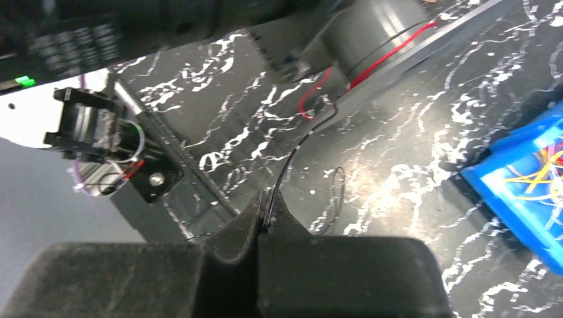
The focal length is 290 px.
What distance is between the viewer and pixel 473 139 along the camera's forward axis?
387 millimetres

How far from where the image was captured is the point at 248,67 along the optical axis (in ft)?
1.436

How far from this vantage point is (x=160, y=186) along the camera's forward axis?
1.398 feet

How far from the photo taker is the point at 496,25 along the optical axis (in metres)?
0.404

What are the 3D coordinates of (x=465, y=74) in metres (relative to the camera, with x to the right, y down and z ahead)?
(0.257, -0.123, 0.400)

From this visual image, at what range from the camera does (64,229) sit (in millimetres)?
439

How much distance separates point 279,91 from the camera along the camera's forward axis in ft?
1.401

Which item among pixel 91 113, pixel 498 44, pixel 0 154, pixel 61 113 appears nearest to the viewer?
pixel 61 113

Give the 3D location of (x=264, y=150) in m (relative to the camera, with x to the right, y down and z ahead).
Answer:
(-0.025, -0.016, 0.418)

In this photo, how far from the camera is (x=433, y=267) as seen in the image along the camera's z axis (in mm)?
32

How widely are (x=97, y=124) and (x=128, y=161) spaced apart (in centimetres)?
11.6

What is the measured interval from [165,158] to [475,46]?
476 millimetres

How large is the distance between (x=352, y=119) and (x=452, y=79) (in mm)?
150

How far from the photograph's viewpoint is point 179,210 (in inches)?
16.64

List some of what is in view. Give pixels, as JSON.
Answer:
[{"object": "thin black cable", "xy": [285, 168]}]

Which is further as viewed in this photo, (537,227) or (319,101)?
(319,101)

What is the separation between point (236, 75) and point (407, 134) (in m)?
0.264
